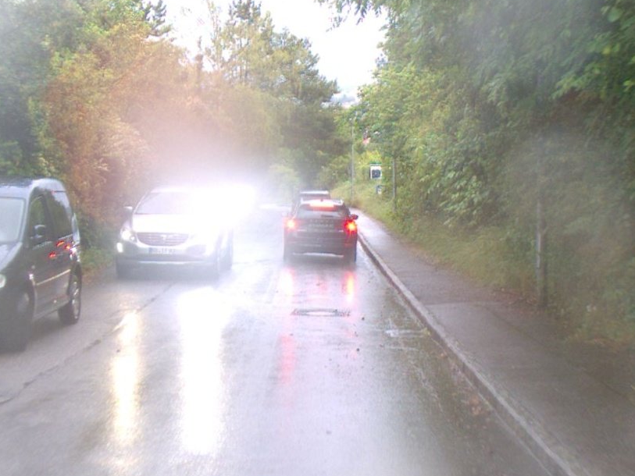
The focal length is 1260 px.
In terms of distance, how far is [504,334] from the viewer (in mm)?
13930

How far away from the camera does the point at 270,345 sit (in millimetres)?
14014

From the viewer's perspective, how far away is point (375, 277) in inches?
1037

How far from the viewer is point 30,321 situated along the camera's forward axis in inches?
526

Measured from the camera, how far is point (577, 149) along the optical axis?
43.7 ft

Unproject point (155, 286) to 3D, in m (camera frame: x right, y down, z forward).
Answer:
(-2.81, 0.80, 21.96)

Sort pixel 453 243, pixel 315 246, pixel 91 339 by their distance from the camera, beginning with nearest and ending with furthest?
pixel 91 339 → pixel 453 243 → pixel 315 246

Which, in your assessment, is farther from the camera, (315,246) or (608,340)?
(315,246)

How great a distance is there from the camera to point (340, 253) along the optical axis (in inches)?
1148

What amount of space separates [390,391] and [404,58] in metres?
7.15

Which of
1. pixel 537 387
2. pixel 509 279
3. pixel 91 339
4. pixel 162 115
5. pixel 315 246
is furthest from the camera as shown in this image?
pixel 162 115

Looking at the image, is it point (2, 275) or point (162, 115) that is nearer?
point (2, 275)

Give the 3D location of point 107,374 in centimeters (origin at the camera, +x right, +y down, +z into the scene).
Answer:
(-187, 116, 1134)

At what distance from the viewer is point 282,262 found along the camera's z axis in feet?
95.5

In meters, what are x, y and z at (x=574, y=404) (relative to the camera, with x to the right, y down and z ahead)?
(1.85, 1.14, 9.02)

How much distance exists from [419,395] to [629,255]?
292cm

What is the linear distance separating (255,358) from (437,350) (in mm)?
2113

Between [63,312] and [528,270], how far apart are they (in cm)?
726

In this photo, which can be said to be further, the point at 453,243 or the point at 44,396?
the point at 453,243

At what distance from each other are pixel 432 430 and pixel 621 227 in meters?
3.97

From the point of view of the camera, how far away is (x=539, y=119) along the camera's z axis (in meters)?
14.3

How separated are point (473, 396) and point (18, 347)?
538cm

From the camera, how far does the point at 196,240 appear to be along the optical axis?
2315 cm
